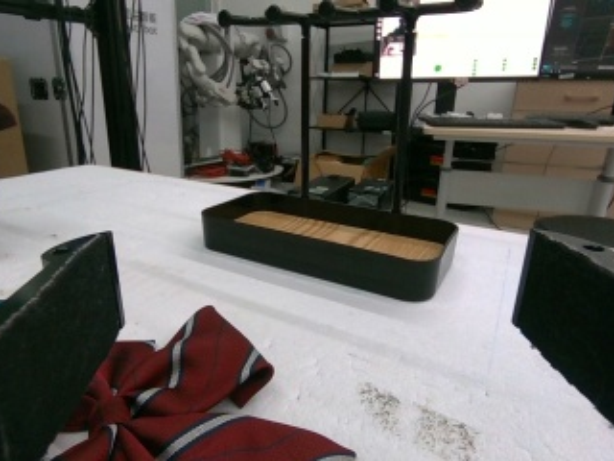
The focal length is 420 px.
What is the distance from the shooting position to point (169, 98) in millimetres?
2403

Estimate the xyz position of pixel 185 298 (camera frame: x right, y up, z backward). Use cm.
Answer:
(-8.1, -4.5, -27.1)

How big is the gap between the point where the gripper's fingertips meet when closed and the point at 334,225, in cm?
28.0

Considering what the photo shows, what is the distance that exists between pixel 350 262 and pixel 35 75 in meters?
2.293

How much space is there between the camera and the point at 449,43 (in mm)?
1614

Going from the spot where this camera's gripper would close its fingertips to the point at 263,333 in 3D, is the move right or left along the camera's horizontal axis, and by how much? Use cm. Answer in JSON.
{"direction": "left", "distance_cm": 2.5}

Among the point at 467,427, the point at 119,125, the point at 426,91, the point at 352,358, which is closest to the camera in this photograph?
the point at 467,427

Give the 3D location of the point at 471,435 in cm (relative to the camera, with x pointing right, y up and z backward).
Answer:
(6.6, -8.4, -17.6)

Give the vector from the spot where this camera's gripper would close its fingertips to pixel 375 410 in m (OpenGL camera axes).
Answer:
(0.030, -0.073, -0.074)

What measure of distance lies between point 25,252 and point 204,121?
9.636 ft

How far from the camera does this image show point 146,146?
2.315 metres

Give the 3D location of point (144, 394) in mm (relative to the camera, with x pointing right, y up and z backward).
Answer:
(-68, -68, -168)

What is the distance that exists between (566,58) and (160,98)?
1.941 metres

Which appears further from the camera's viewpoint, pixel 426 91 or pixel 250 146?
pixel 250 146

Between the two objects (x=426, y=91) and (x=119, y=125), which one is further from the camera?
(x=426, y=91)

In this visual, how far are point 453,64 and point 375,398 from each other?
1692mm

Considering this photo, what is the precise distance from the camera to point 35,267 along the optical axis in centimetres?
30.4

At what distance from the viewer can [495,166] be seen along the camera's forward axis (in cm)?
239.4

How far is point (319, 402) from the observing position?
188 mm

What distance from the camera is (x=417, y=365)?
0.712 ft

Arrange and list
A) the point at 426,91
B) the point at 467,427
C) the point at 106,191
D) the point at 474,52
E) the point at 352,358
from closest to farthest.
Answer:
1. the point at 467,427
2. the point at 352,358
3. the point at 106,191
4. the point at 474,52
5. the point at 426,91

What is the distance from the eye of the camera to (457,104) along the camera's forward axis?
275.6 centimetres

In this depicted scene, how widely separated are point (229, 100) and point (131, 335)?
9.076ft

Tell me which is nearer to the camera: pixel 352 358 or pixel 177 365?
pixel 177 365

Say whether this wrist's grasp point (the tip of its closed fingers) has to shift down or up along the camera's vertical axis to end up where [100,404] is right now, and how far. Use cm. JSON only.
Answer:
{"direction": "down", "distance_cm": 6.1}

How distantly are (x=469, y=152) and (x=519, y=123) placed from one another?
114.8cm

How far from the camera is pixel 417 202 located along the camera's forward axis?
2.869m
